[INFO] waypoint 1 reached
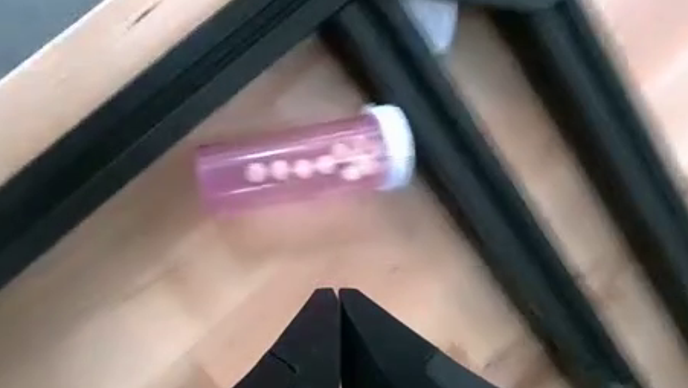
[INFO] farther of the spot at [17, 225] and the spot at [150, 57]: The spot at [150, 57]
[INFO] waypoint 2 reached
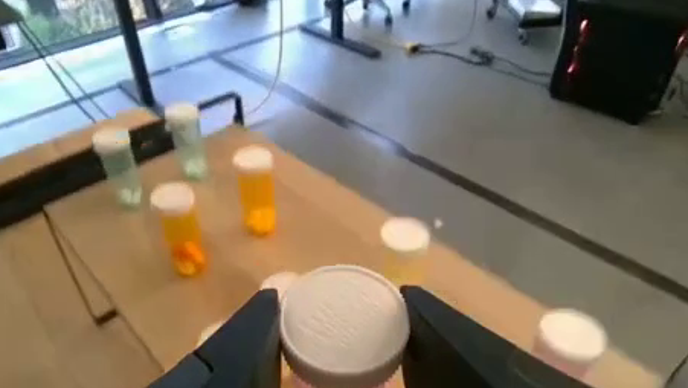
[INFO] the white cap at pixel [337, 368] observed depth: 0.09 metres
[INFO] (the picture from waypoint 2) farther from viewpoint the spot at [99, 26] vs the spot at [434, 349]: The spot at [99, 26]
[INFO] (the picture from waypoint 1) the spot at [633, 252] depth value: 0.22 metres
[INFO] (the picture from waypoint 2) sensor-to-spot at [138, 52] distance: 2.66 metres
